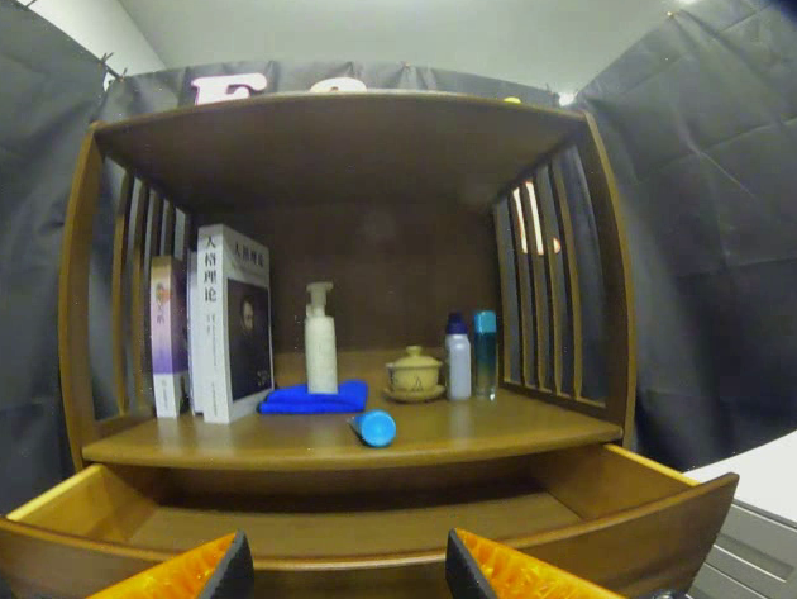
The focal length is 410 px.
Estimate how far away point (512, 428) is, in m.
0.387
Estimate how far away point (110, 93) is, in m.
0.978
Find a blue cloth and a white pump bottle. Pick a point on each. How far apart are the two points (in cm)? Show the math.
Blue cloth: pixel (287, 400), depth: about 53.7 cm
White pump bottle: pixel (320, 324), depth: about 58.0 cm
Difference in the image plane: about 12.5 cm
Depth difference = 58.0 - 53.7 = 4.3 cm
Distance = sqrt(difference in the image plane^2 + depth difference^2) = sqrt(12.5^2 + 4.3^2) = 13.2 cm
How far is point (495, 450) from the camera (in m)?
0.330
